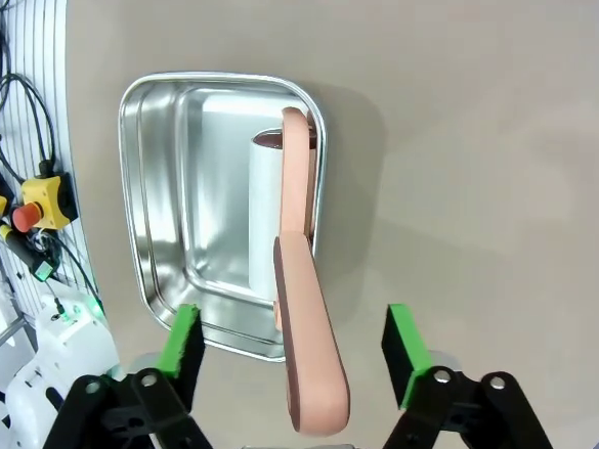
How far back from the lens is point 317,29? (Unit: meters) Number only.
Answer: 0.204
distance from camera to point 405,427? (Unit: meters) Number only.
Answer: 0.085
How much distance separates the camera from point 167,375? (Unit: meters) Number only.
Answer: 0.105
Estimate how far from the lens point 220,171 is. (Unit: meters) Number only.
Answer: 0.260
Of point 387,107 and point 411,425, which sits deeper in the scene?
Answer: point 387,107
distance from point 405,427 to point 387,107? (Unit: meters) Number only.
Answer: 0.179
Guess how far point 393,217 is from the lens. (Unit: meters) Number only.
Answer: 0.239
How long would a straight line from point 167,375 to point 411,425 be? (Unit: meters) Number only.
Answer: 0.074
